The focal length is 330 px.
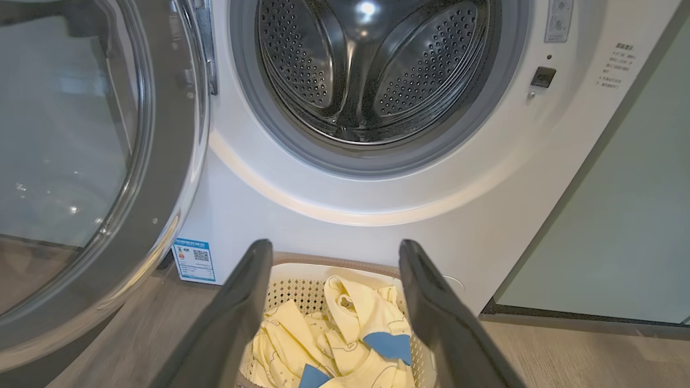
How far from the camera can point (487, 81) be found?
38.7cm

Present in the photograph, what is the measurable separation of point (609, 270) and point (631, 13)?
0.42 m

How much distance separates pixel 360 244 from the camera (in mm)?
538

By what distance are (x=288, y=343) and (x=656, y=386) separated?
2.387 feet

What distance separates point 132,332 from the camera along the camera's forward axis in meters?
0.56

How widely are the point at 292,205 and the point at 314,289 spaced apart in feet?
0.54

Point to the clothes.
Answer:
[345,358]

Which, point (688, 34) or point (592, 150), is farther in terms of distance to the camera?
point (592, 150)

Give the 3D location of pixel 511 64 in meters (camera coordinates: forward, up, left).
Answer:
(0.373, 0.147, -0.187)

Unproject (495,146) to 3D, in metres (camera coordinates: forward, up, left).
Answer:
(0.436, 0.062, -0.197)

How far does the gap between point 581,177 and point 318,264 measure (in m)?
0.41

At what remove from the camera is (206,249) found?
0.56 m

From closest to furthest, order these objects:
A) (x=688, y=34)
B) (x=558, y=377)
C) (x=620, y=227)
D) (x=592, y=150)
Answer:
(x=688, y=34) < (x=592, y=150) < (x=620, y=227) < (x=558, y=377)

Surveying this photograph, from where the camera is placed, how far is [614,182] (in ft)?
1.45

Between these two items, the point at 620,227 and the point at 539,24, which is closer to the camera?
the point at 539,24

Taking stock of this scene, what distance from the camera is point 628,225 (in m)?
0.49

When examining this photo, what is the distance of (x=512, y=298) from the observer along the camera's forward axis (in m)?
0.60

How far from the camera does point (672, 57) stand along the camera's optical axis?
344 mm
